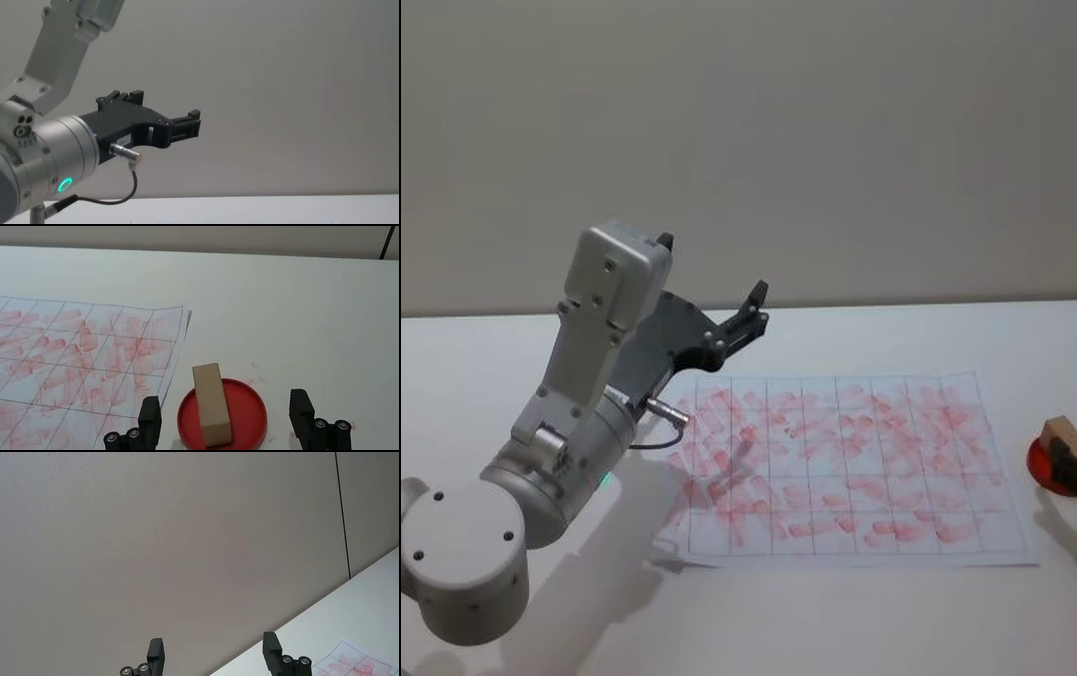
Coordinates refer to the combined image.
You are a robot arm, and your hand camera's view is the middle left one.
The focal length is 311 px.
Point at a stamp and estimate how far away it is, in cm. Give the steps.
Pixel: (211, 404)
Endpoints: (204, 364), (219, 445)
Size in the image = √((219 − 204)² + (445 − 364)²) = 82 px
Physical size ≈ 5.6 cm
Depth = focal length × physical size ÷ size in the image = 311 × 5.6 ÷ 82 = 21.2 cm
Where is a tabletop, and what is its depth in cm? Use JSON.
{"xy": [359, 315], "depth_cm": 29.3}
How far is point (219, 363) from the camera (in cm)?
26.7
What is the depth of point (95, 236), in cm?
39.1
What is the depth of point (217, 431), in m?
0.20
